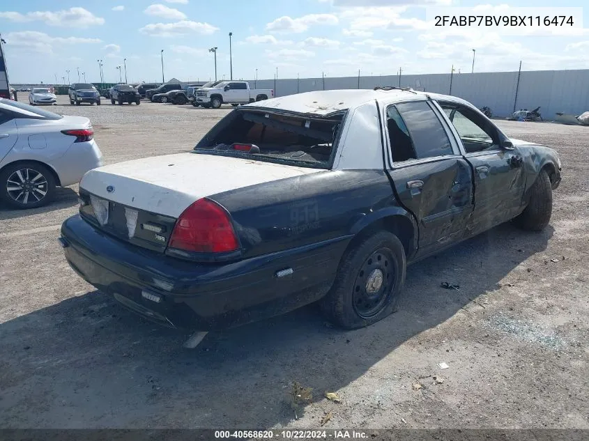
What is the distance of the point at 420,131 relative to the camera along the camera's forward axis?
400cm

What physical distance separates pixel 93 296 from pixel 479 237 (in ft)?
13.7

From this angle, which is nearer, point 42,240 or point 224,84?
point 42,240

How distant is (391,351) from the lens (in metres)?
3.30

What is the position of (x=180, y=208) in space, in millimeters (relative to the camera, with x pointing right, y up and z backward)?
(-637, 66, -2740)

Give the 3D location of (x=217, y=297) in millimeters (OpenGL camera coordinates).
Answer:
(-419, -419, -2660)

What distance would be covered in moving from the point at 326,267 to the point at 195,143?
12114 millimetres

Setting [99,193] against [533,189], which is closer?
[99,193]

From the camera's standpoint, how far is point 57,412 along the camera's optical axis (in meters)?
2.67

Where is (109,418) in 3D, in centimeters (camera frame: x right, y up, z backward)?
(-99, -106, -263)

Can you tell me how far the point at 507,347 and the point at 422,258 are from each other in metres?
0.97

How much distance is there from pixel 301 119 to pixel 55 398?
249cm

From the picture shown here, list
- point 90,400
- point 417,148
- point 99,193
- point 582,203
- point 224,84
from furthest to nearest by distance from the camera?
1. point 224,84
2. point 582,203
3. point 417,148
4. point 99,193
5. point 90,400

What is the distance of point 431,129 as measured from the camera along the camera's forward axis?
13.4 feet

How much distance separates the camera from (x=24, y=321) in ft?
12.0

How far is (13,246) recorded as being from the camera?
5227 millimetres

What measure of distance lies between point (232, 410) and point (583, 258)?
13.6 ft

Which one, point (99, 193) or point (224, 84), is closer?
point (99, 193)

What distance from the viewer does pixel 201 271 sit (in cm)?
266

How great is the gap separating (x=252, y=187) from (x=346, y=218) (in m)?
0.67

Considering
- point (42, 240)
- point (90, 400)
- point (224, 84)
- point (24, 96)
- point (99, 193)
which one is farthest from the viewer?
point (24, 96)

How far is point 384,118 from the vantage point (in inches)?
146

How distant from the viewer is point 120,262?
2936 millimetres
